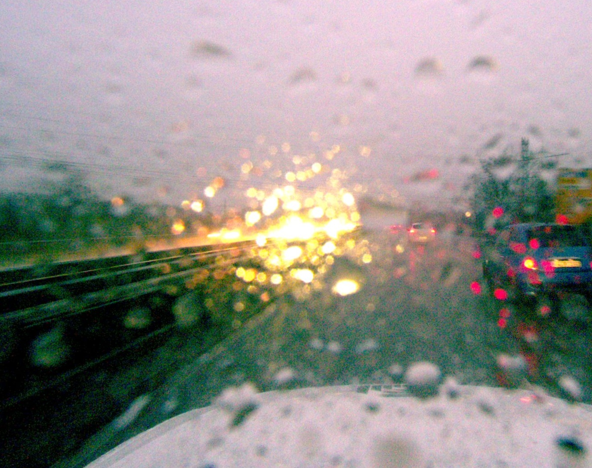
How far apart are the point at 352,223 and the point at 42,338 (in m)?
49.8

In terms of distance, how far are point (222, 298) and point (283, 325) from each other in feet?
8.86

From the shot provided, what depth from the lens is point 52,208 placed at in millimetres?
33535

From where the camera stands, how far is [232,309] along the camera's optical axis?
8357 millimetres

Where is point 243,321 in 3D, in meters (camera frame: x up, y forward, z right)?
(-1.36, 7.30, -0.74)

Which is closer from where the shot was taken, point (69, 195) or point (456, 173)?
point (69, 195)

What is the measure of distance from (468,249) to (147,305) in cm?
5035

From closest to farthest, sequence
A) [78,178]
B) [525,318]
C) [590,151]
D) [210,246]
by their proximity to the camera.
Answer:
[525,318], [210,246], [590,151], [78,178]

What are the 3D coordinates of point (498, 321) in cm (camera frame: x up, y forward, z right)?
(-132, 620, 306)

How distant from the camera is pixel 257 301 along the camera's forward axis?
8.85 m

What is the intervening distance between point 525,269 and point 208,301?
225 inches

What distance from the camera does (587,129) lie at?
22413 mm

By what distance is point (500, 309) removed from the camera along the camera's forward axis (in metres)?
6.82

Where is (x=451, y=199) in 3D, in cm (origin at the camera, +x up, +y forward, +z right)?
(414, 5123, 1928)

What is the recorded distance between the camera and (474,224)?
5040cm

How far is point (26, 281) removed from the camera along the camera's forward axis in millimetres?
6289

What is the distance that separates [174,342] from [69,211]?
31.0 metres

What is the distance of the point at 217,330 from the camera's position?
6.93 m

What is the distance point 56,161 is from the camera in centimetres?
3351

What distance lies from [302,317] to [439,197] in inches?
1894

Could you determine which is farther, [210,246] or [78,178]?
[78,178]

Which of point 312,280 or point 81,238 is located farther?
point 81,238

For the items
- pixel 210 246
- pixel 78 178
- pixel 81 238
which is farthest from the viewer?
pixel 78 178
